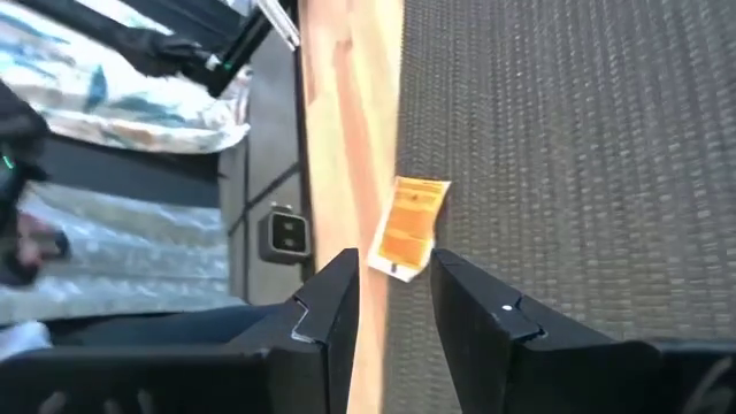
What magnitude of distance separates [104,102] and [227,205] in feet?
3.126

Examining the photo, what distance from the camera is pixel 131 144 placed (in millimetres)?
2311

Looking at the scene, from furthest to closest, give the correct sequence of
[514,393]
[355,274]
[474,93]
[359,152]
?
[359,152], [474,93], [355,274], [514,393]

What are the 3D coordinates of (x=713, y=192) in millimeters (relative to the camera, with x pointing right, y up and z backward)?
(166, 7, -177)

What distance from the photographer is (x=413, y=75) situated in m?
0.351

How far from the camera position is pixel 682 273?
0.584 ft

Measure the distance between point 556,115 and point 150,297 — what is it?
2217mm

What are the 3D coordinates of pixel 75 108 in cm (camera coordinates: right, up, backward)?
(-166.6, 56.4, -213.0)

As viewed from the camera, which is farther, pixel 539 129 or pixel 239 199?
pixel 239 199

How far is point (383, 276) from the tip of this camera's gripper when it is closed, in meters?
0.211

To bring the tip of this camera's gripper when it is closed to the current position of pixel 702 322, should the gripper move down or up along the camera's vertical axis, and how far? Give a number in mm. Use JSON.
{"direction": "down", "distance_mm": 34}

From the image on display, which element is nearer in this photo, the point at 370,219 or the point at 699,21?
the point at 699,21

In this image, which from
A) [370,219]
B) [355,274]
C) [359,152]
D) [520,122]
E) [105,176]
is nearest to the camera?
[355,274]

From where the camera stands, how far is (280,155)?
2301mm

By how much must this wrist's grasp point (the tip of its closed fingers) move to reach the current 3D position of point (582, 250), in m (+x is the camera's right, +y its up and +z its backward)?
(0.113, -0.006, -0.103)

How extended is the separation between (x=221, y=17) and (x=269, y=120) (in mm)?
680

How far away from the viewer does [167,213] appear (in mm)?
2295

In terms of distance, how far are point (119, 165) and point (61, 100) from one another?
1.455 feet

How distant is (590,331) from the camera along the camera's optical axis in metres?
0.063

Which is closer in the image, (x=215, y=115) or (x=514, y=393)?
(x=514, y=393)

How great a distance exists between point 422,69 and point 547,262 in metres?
0.208

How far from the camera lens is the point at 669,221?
0.186m

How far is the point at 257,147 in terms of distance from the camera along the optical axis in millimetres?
2585

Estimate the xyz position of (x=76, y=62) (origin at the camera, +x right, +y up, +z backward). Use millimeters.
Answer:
(-1695, 846, -2177)

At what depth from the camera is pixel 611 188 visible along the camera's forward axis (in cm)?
20.9

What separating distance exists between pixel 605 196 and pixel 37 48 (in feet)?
9.344

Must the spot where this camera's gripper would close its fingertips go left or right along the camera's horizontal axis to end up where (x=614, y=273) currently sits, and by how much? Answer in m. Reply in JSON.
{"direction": "right", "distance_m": 0.122}
